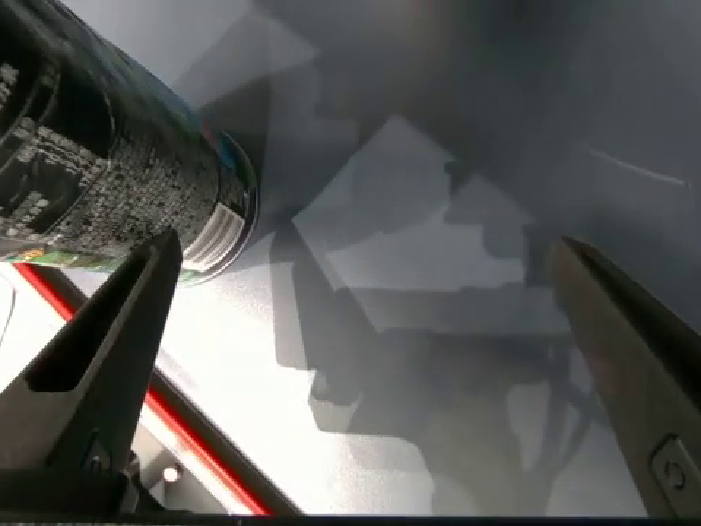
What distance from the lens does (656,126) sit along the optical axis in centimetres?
19.9

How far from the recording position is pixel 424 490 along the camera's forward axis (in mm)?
184

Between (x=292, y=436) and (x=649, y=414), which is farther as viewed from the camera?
(x=292, y=436)

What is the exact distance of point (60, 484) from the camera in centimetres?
6.1

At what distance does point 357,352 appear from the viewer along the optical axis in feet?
0.635

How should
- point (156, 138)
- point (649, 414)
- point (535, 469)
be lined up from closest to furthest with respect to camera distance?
point (649, 414), point (156, 138), point (535, 469)

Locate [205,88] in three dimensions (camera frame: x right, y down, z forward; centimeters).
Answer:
(-6.7, -8.1, 21.6)

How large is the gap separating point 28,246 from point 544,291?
0.174 meters

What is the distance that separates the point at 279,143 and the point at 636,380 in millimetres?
165

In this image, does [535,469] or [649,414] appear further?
[535,469]

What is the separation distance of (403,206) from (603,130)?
8.9 centimetres

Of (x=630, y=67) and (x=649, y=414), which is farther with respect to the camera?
(x=630, y=67)

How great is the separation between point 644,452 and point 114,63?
13.2cm

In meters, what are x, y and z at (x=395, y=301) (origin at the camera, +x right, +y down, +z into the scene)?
(0.018, 0.016, 0.196)

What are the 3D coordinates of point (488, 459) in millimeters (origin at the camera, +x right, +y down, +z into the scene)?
(53, 75, 184)

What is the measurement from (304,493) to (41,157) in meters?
0.157

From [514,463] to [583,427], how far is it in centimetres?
3.0

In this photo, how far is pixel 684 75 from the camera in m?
0.201

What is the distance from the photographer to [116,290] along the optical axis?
9.6 cm

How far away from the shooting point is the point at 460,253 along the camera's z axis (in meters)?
0.197

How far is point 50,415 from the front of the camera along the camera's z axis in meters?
0.069

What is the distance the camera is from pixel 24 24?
0.073 metres

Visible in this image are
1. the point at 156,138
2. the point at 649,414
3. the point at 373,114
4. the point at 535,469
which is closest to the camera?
the point at 649,414
